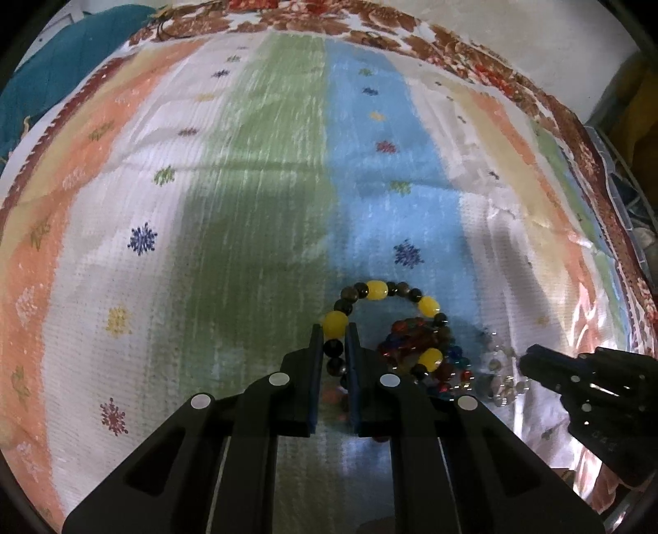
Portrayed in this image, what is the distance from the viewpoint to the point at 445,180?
214mm

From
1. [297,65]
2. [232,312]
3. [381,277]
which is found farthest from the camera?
[297,65]

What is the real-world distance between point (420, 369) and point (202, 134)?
246mm

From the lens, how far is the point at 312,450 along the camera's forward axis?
0.111 meters

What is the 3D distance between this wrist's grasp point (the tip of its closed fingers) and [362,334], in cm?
2.5

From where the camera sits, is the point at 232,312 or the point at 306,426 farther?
the point at 232,312

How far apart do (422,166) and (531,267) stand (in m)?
0.152

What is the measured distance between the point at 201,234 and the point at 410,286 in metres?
0.142

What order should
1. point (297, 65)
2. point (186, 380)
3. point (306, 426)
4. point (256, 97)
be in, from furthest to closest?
point (297, 65) > point (256, 97) > point (186, 380) > point (306, 426)

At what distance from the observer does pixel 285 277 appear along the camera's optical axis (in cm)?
15.1

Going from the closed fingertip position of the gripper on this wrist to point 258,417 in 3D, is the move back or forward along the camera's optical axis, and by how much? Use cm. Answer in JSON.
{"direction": "back", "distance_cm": 7.1}

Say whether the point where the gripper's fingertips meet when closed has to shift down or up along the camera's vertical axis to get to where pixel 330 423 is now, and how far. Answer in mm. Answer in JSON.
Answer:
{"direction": "down", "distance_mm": 48}

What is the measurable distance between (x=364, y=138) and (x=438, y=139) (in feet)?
0.323

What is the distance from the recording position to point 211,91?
0.666ft

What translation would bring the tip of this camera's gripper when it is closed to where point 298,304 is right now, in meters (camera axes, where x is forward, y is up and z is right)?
(0.016, 0.015, -0.020)

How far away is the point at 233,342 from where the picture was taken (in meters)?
0.127

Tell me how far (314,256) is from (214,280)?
6.4cm

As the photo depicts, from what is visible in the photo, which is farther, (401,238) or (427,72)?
(427,72)

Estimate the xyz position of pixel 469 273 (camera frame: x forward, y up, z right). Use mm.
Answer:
(179, -2, 107)

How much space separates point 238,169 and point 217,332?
4.77 inches

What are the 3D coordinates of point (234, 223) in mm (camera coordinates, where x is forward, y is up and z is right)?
(156, 31, -65)

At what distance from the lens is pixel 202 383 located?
11.1cm

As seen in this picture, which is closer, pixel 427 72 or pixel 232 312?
pixel 232 312

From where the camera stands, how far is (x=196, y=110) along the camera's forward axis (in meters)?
0.189

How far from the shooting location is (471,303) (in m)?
0.170

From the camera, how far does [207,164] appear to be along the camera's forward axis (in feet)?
0.553

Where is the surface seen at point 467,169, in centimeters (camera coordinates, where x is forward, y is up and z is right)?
(23.2, 11.2, 14.6)
